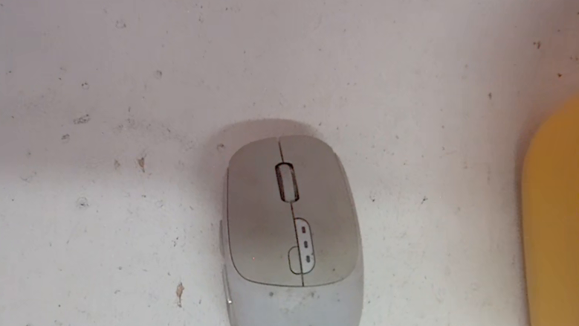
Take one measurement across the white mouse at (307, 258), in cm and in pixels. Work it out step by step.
Physical span ≈ 6.0 cm
Opposite edges: (224, 264), (361, 255)
Apparent span = √((361 - 224)² + (264 - 255)²) = 137 px
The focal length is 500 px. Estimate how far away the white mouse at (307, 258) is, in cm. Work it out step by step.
Distance = focal length · physical span / apparent span = 500 · 6.0 / 137 = 21.9 cm
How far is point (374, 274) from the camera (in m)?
0.249
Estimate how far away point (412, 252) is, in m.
0.249
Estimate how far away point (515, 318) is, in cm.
24.9
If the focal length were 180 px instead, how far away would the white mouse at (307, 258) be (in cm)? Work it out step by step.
Distance = focal length · physical span / apparent span = 180 · 6.0 / 137 = 7.9 cm
